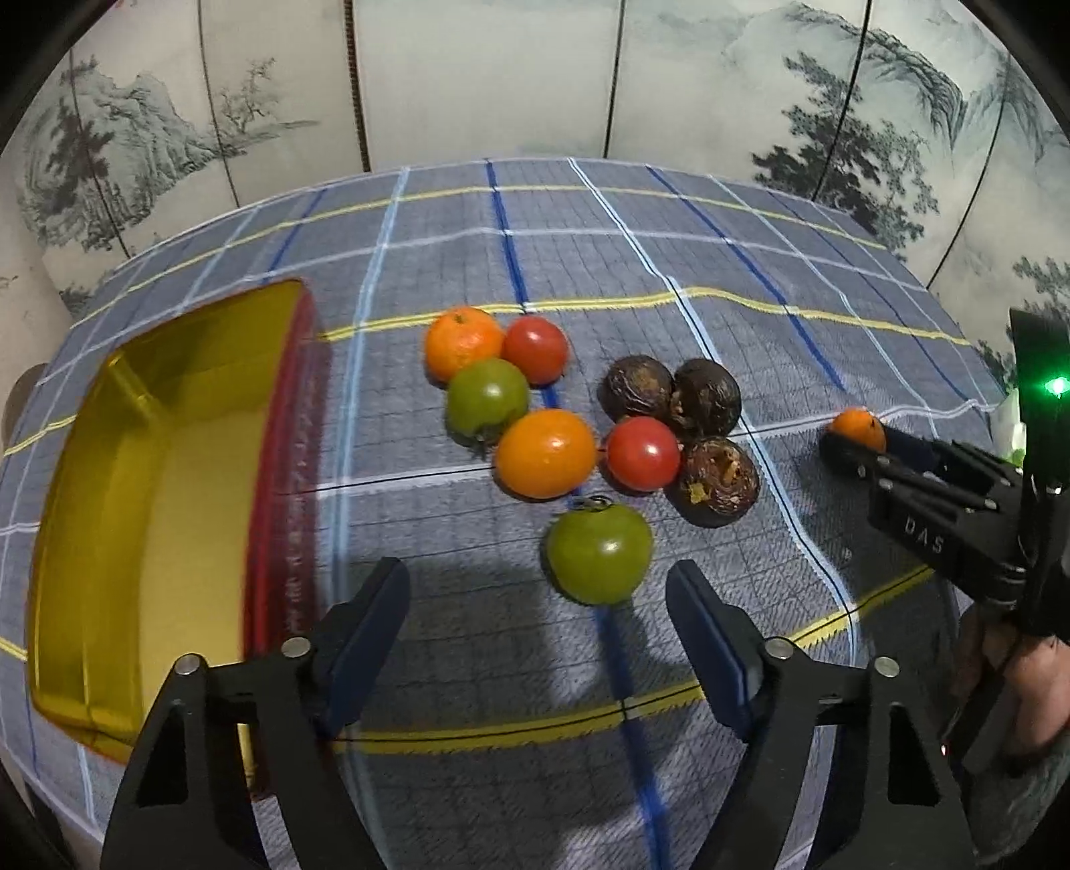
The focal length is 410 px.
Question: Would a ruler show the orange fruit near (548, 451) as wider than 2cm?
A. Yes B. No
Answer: A

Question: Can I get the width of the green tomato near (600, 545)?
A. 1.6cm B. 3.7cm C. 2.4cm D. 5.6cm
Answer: B

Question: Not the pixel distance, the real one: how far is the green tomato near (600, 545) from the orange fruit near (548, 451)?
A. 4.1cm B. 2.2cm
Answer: A

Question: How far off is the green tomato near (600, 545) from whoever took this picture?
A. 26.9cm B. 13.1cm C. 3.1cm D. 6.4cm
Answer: B

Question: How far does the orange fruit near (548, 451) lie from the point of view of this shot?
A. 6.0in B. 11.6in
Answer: A

